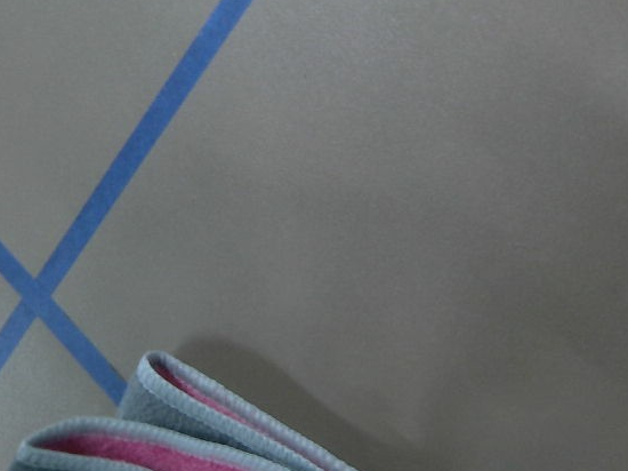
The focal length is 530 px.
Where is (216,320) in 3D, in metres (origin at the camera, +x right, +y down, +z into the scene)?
(-0.034, 0.029, 0.181)

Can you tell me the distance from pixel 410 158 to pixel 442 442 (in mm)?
87

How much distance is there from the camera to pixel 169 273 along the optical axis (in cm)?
18.7

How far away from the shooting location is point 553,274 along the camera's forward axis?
0.150m

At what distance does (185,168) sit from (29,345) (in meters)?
0.098

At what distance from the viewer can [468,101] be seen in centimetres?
15.7

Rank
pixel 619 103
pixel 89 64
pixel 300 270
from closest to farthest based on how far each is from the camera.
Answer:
pixel 619 103
pixel 300 270
pixel 89 64

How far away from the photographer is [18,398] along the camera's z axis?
0.683 feet

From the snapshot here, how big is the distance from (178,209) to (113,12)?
78 mm

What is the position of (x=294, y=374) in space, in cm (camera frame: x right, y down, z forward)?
(-0.7, 4.6, 17.3)

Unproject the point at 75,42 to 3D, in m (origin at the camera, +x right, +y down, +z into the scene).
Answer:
(-0.090, -0.073, 0.199)

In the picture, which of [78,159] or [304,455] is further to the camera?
[78,159]

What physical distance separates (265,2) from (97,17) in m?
0.068

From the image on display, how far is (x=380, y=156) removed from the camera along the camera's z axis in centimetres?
16.5

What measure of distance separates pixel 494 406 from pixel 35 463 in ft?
0.483

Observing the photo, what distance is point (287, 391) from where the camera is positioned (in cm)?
17.4

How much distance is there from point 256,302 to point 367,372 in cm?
4.3

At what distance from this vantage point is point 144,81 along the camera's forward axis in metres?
0.190

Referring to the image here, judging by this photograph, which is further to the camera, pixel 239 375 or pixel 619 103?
pixel 239 375

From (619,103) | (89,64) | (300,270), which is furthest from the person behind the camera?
(89,64)

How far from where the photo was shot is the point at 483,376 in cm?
15.5

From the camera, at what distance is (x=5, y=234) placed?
0.210m

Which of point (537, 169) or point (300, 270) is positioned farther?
point (300, 270)
